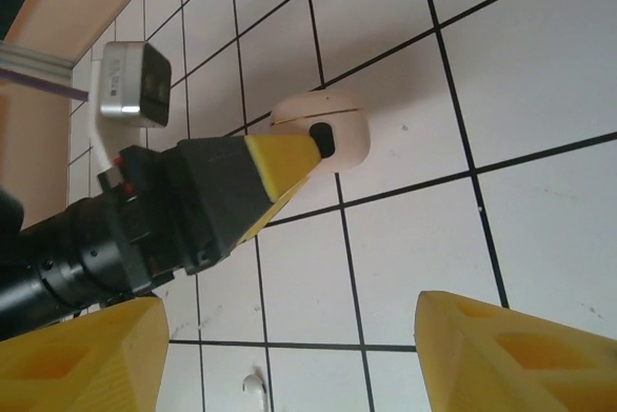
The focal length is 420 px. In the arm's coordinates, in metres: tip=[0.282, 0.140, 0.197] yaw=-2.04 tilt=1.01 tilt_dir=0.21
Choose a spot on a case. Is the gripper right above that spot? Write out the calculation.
Case: pixel (337, 130)
Where the gripper would land: (538, 286)
Gap right in the picture ≈ -0.057 m
Gap up in the picture ≈ 0.081 m
Picture right, in the arm's axes = (cos(yaw), sin(yaw)) = (cos(-2.04), sin(-2.04)) = (-0.452, -0.892)
Picture up, in the arm's axes = (-sin(yaw), cos(yaw)) = (0.892, -0.452)
Move = gap right × picture right + gap up × picture up = -0.057 × (-0.452, -0.892) + 0.081 × (0.892, -0.452) = (0.098, 0.014) m
Target = tip + move = (0.282, 0.140) + (0.098, 0.014) = (0.380, 0.154) m
Length of the move = √(0.098² + 0.014²) = 0.099 m
Lined up (within 0.02 m)? 0.099 ≥ 0.02, so no
